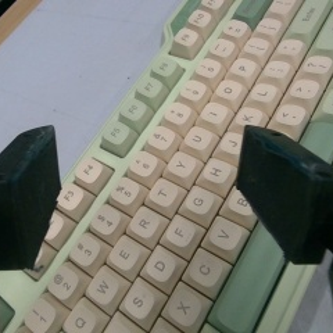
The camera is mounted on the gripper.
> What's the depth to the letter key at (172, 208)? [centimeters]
15.9 centimeters
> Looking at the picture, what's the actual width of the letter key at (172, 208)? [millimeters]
16 millimeters
